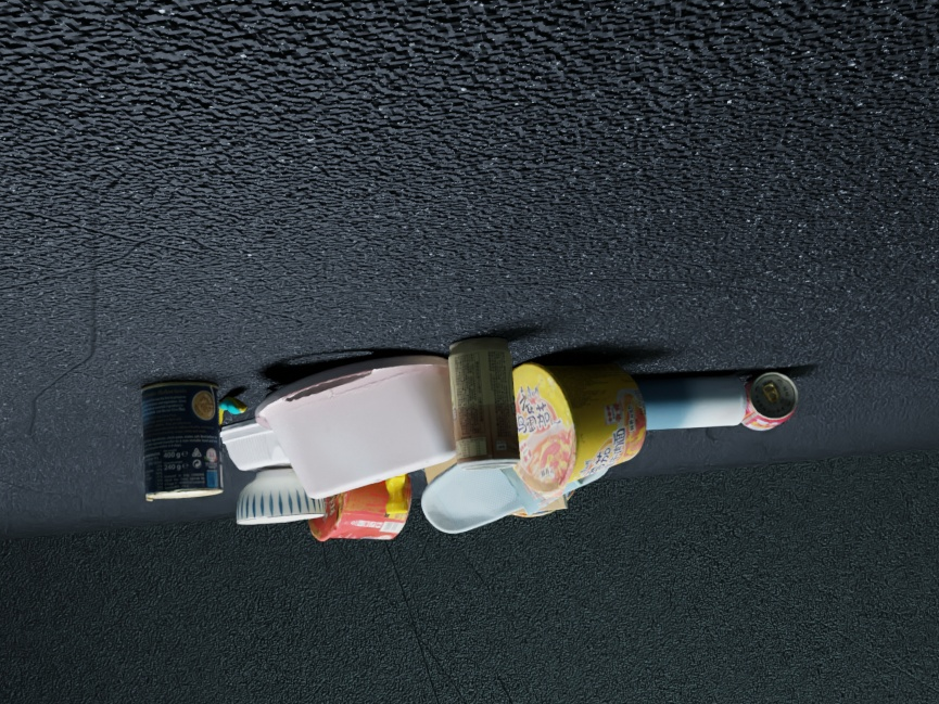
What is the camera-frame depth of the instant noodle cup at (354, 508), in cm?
142.7
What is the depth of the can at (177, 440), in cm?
99.7
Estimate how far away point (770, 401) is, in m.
1.232
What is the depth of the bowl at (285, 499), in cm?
133.1
